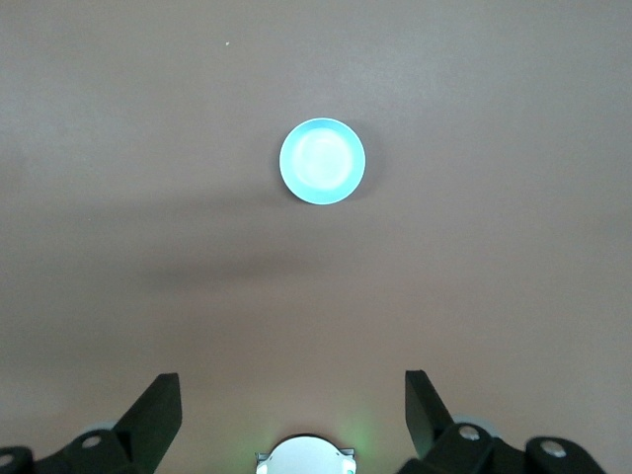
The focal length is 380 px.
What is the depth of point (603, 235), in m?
0.610
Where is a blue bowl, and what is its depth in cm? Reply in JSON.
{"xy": [323, 161], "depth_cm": 57.7}
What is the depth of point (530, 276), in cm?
63.0
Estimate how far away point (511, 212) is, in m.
0.602
